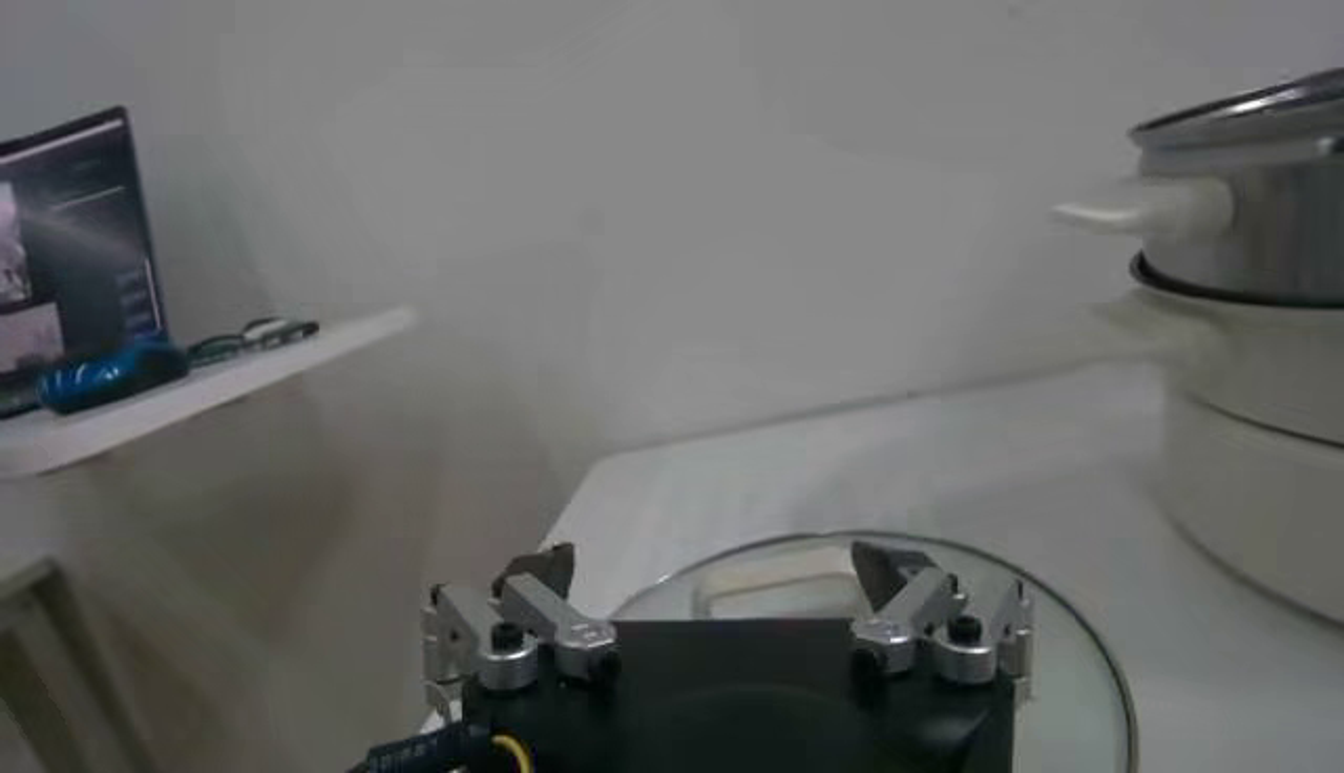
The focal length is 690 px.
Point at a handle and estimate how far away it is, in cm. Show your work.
Position in the image: (1183, 209)
Edge pixels: (1053, 210), (1233, 210)
Apparent span = 1233 - 1053 = 180 px
Real span ≈ 7.6 cm
Distance from the camera = focal length * real span / apparent span = 690 * 7.6 / 180 = 29.1 cm
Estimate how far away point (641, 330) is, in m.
0.709
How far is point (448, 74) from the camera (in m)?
0.658
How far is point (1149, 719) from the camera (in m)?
0.278
